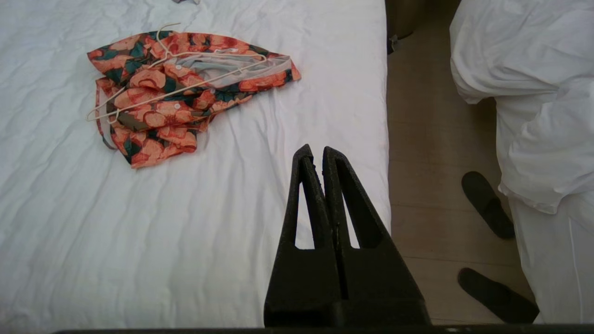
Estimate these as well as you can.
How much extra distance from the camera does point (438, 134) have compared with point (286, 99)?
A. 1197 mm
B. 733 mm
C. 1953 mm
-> B. 733 mm
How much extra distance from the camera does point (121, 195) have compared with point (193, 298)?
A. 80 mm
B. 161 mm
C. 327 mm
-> A. 80 mm
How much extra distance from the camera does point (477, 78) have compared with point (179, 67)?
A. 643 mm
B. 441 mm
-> B. 441 mm
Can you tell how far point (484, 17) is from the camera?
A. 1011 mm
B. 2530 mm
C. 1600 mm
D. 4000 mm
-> A. 1011 mm
